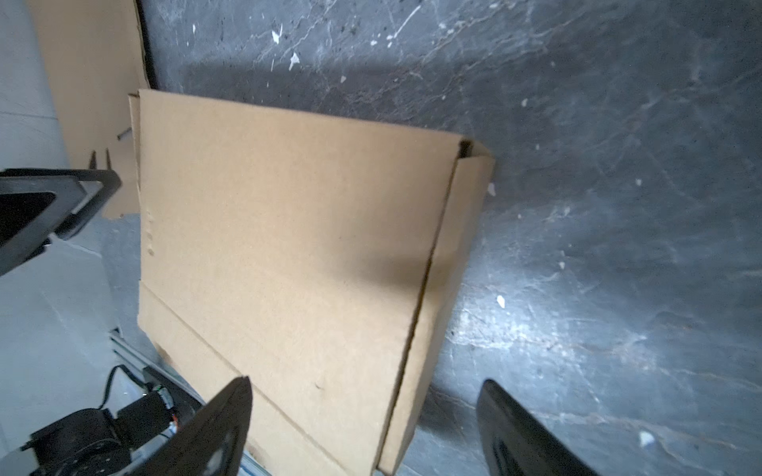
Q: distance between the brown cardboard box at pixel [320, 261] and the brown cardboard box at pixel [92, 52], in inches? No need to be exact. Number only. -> 20
